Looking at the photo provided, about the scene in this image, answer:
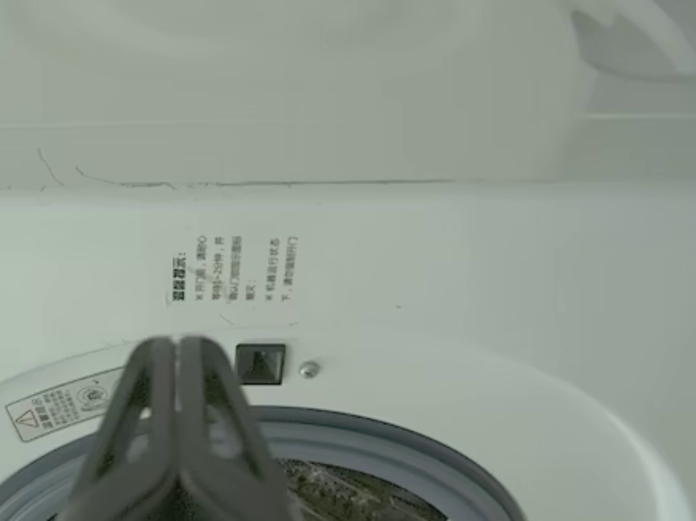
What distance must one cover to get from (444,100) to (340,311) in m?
0.12

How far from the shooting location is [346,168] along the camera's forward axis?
31.2 cm

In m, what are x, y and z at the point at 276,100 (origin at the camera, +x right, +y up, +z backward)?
(-0.033, 0.073, -0.364)

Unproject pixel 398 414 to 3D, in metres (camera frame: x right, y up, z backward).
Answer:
(0.022, -0.072, -0.372)

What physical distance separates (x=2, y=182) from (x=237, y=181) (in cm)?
8.9

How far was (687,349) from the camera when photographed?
368 mm

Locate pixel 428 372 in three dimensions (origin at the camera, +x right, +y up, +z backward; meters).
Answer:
(0.033, -0.049, -0.349)

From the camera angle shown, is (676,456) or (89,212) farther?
(676,456)

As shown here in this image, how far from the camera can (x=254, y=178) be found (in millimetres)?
299

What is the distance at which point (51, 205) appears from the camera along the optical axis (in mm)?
272

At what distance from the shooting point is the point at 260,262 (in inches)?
11.70

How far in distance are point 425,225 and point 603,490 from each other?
0.21m

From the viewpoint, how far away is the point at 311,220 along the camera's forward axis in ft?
0.97

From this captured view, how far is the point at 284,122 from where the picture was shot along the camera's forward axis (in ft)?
1.13

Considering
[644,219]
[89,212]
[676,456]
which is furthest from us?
[676,456]

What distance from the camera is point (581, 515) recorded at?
0.45 m

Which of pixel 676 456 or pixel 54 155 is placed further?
pixel 676 456

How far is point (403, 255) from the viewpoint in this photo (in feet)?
1.02

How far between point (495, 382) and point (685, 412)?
0.316ft

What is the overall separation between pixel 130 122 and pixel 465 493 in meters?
0.25

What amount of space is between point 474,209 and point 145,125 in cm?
14.0

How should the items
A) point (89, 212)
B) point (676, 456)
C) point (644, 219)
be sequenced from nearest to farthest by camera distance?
point (89, 212)
point (644, 219)
point (676, 456)
